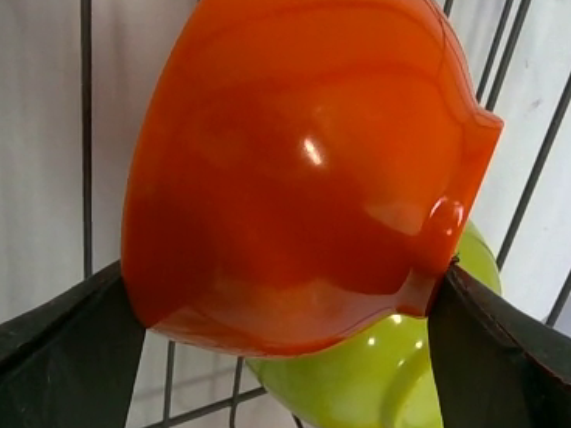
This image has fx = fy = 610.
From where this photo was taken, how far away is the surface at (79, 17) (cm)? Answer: ~16.5 centimetres
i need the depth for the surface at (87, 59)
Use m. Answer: ~0.170 metres
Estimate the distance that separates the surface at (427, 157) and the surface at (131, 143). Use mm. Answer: ~109 millimetres
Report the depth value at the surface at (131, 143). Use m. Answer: ~0.192 metres
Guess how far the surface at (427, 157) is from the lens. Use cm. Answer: ~11.5 centimetres
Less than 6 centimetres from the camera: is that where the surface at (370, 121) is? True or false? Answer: false
